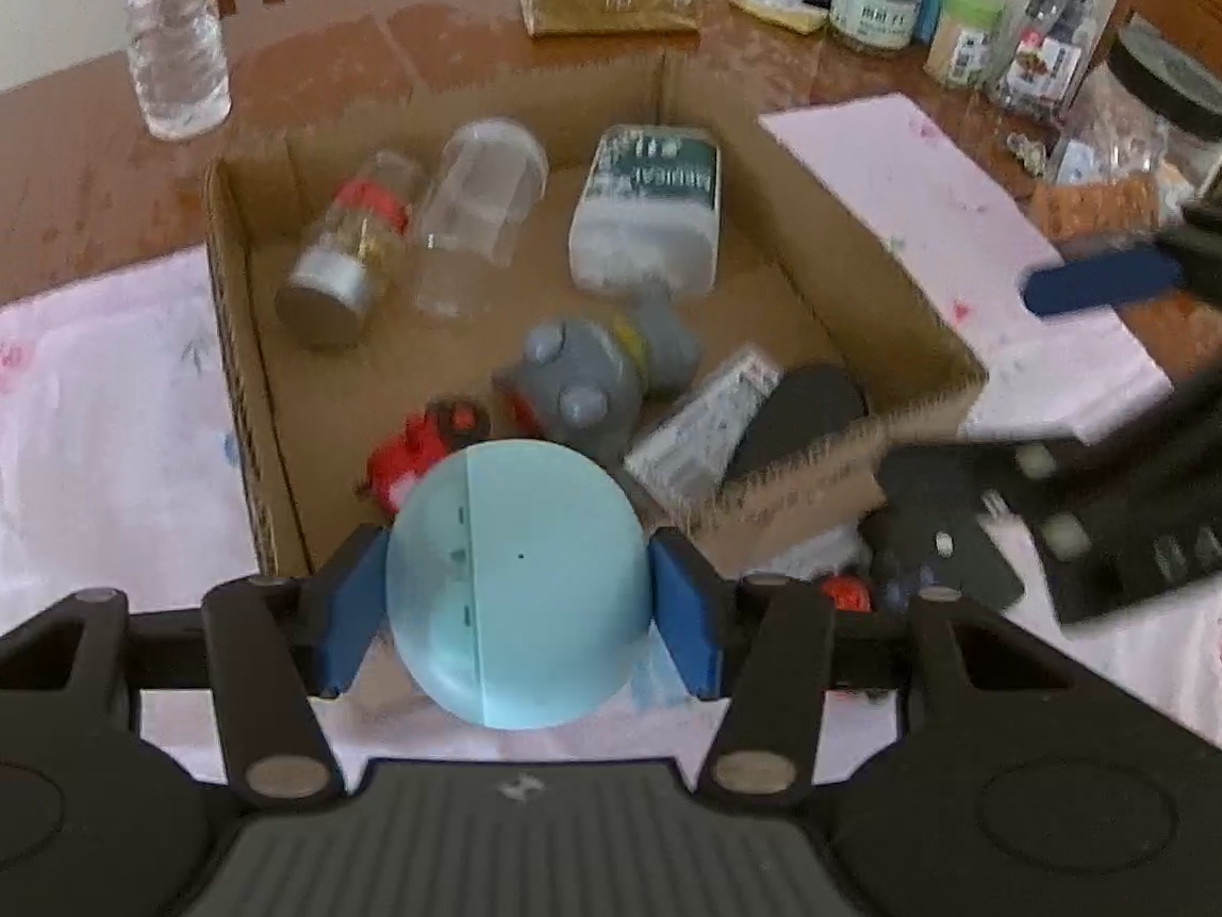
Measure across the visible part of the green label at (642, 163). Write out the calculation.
Physical size ≈ 5.7 cm
Opposite edges: (595, 158), (717, 171)
Size in the image = √((717 − 595)² + (171 − 158)²) = 123 px
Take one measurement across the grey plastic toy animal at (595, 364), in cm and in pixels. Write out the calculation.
Physical size ≈ 4.6 cm
Opposite edges: (549, 321), (641, 408)
Size in the image = √((641 − 549)² + (408 − 321)²) = 127 px
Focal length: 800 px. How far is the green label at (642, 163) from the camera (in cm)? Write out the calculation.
Distance = focal length × physical size ÷ size in the image = 800 × 5.7 ÷ 123 = 37.1 cm
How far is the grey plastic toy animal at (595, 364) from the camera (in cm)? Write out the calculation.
Distance = focal length × physical size ÷ size in the image = 800 × 4.6 ÷ 127 = 29.0 cm
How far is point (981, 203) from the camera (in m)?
0.43
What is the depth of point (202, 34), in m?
0.43
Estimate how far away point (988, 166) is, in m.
0.46
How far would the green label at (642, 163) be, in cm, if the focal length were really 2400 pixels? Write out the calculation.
Distance = focal length × physical size ÷ size in the image = 2400 × 5.7 ÷ 123 = 111.2 cm
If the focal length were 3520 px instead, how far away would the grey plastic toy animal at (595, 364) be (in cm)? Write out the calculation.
Distance = focal length × physical size ÷ size in the image = 3520 × 4.6 ÷ 127 = 127.5 cm
